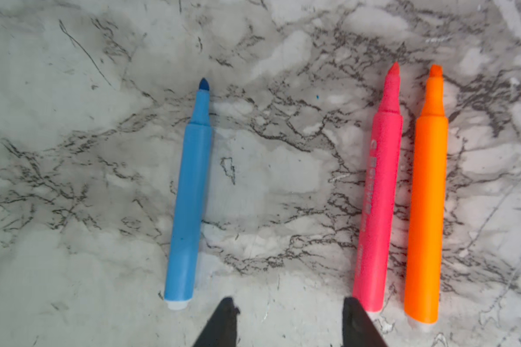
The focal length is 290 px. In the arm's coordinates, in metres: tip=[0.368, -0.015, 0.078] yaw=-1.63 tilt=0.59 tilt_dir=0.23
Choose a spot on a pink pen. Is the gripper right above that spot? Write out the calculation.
Pink pen: pixel (387, 124)
Where the gripper would land: (309, 252)
Error right in the image ~ 0.042 m
Error up in the image ~ 0.065 m
Image right, in the arm's axes = (cos(yaw), sin(yaw)) = (cos(-1.63), sin(-1.63)) = (-0.059, -0.998)
Image up, in the arm's axes = (-sin(yaw), cos(yaw)) = (0.998, -0.059)
Move = error right * image right + error up * image up = 0.042 * (-0.059, -0.998) + 0.065 * (0.998, -0.059) = (0.062, -0.046) m
Target = tip + move = (0.368, -0.015) + (0.062, -0.046) = (0.430, -0.061) m
Distance to move = sqrt(0.062**2 + (-0.046)**2) = 0.077 m
Lined up (within 0.02 m)? 0.077 >= 0.02, so no
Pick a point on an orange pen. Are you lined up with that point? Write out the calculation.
Orange pen: pixel (430, 124)
Where the gripper would land: (309, 252)
Error right in the image ~ 0.063 m
Error up in the image ~ 0.064 m
Image right, in the arm's axes = (cos(yaw), sin(yaw)) = (cos(-1.63), sin(-1.63)) = (-0.059, -0.998)
Image up, in the arm's axes = (-sin(yaw), cos(yaw)) = (0.998, -0.059)
Move = error right * image right + error up * image up = 0.063 * (-0.059, -0.998) + 0.064 * (0.998, -0.059) = (0.060, -0.067) m
Target = tip + move = (0.368, -0.015) + (0.060, -0.067) = (0.428, -0.082) m
Distance to move = sqrt(0.060**2 + (-0.067)**2) = 0.090 m
Lined up (within 0.02 m)? 0.090 >= 0.02, so no
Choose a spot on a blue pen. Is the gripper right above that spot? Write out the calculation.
Blue pen: pixel (198, 130)
Where the gripper would land: (309, 252)
Error right in the image ~ -0.063 m
Error up in the image ~ 0.065 m
Image right, in the arm's axes = (cos(yaw), sin(yaw)) = (cos(-1.63), sin(-1.63)) = (-0.059, -0.998)
Image up, in the arm's axes = (-sin(yaw), cos(yaw)) = (0.998, -0.059)
Move = error right * image right + error up * image up = -0.063 * (-0.059, -0.998) + 0.065 * (0.998, -0.059) = (0.069, 0.059) m
Target = tip + move = (0.368, -0.015) + (0.069, 0.059) = (0.437, 0.044) m
Distance to move = sqrt(0.069**2 + 0.059**2) = 0.091 m
Lined up (within 0.02 m)? 0.091 >= 0.02, so no
